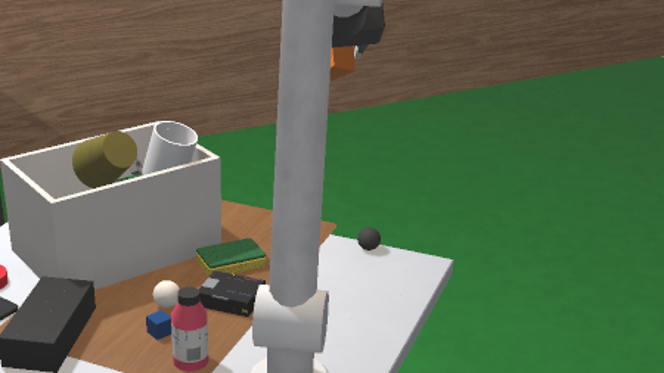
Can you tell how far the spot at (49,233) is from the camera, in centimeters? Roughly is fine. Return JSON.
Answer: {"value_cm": 148}
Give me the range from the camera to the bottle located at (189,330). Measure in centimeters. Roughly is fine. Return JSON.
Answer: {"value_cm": 133}
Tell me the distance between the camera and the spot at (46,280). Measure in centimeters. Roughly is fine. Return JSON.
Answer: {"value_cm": 147}
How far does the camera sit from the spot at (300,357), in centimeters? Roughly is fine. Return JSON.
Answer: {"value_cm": 127}
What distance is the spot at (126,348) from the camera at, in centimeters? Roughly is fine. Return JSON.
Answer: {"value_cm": 141}
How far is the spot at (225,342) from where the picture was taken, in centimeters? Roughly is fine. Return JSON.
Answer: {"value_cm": 143}
